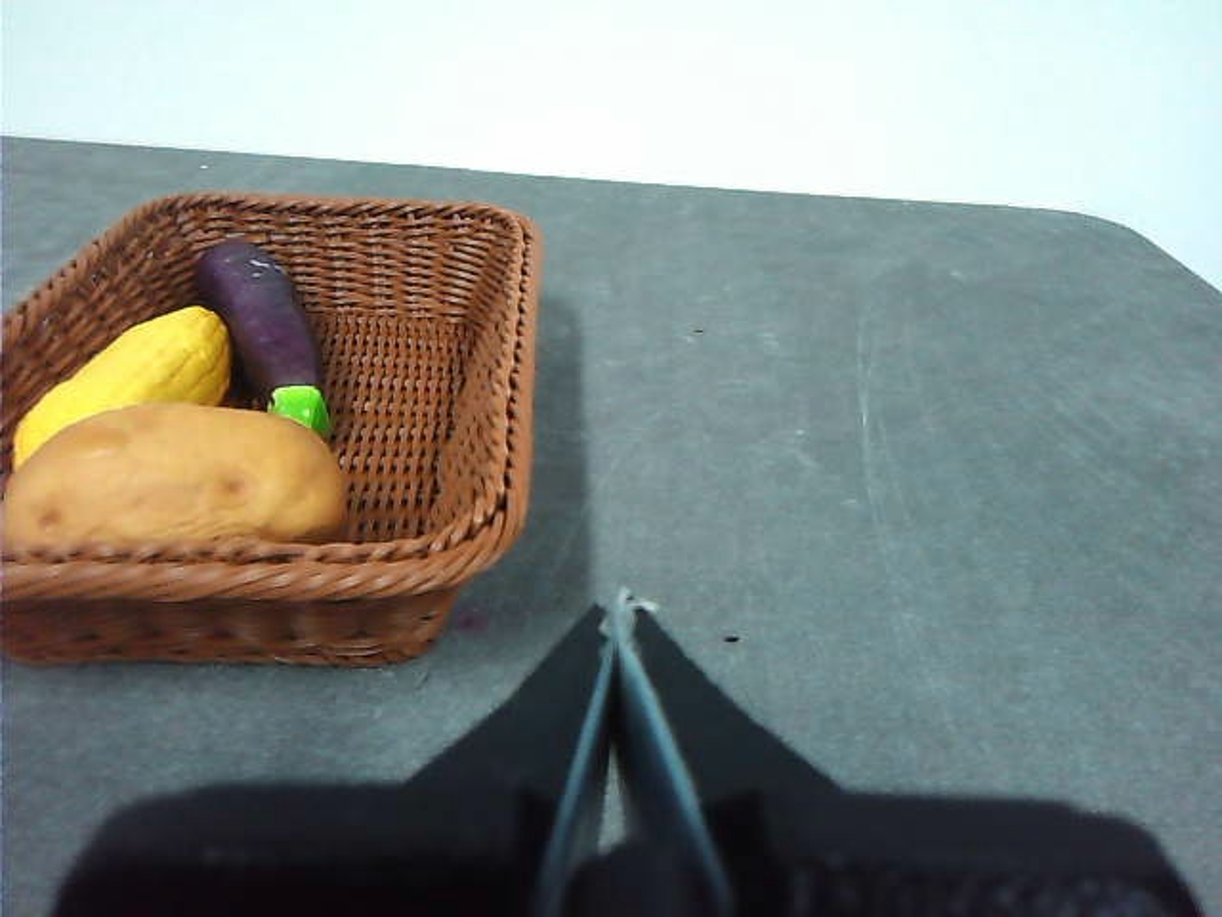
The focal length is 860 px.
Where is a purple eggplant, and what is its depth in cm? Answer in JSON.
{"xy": [264, 325], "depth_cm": 35.4}
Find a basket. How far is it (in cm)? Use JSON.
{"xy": [449, 384], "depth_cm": 40.0}
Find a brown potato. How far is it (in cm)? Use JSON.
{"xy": [176, 480], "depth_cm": 23.7}
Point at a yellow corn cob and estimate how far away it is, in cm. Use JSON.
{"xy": [130, 377], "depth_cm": 29.9}
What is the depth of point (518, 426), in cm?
27.4
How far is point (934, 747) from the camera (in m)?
0.264
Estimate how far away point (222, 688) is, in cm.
26.3
